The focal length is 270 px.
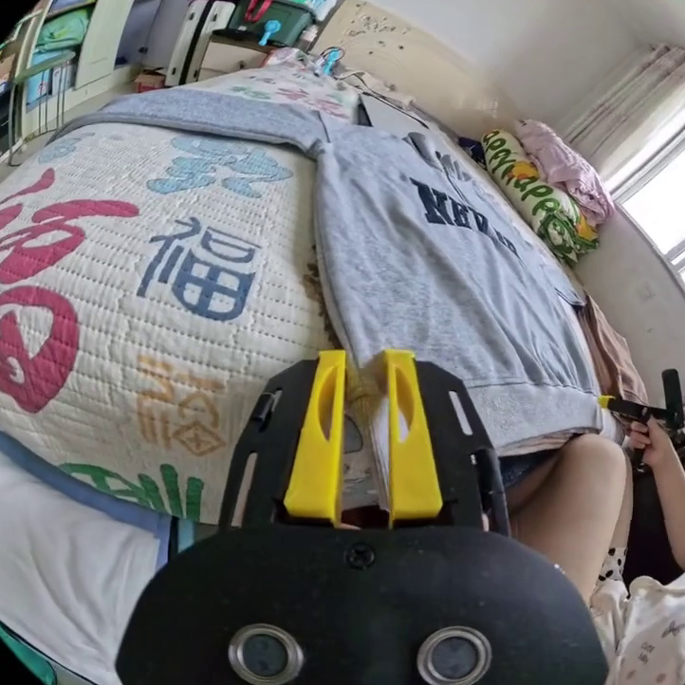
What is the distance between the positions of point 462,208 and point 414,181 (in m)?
0.140

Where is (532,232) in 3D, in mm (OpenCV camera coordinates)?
(1194, -711, 1340)

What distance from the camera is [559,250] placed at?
1469mm

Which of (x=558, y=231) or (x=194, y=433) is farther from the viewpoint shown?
(x=558, y=231)

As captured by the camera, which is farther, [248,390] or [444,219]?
[444,219]

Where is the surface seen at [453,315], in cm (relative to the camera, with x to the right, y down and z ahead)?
(13.6, -3.4, 30.7)

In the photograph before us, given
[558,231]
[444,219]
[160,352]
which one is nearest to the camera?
[160,352]

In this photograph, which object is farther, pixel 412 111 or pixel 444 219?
pixel 412 111

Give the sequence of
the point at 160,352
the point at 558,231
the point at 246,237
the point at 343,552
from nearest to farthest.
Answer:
the point at 343,552
the point at 160,352
the point at 246,237
the point at 558,231

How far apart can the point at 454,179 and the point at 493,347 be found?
669mm

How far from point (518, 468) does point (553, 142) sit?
2.242 meters

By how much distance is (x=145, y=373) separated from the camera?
167 mm

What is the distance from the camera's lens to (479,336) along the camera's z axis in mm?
308

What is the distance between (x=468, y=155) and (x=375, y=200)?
7.219ft

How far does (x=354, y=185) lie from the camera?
0.389 m

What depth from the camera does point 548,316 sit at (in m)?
0.497

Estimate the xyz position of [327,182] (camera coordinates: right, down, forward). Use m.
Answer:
(-0.025, -0.227, 0.342)

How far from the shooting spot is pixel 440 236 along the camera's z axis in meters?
0.411

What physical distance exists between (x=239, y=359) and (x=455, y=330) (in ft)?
0.769

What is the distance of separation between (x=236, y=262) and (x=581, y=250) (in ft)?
7.783

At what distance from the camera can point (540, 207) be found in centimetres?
127.9

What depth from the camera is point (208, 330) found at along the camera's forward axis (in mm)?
192

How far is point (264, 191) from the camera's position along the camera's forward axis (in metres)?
0.312
